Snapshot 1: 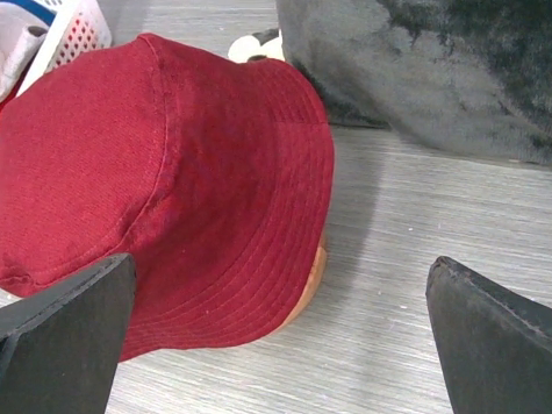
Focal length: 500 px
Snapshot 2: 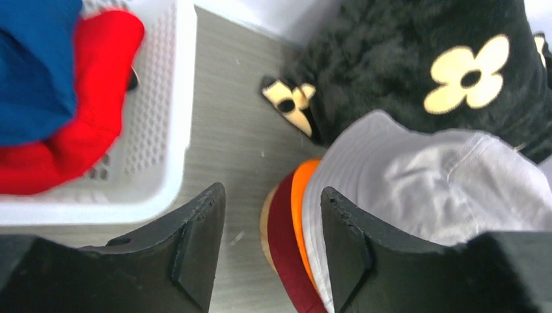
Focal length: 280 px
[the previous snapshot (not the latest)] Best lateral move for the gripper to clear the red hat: right.
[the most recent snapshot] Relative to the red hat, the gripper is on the right.
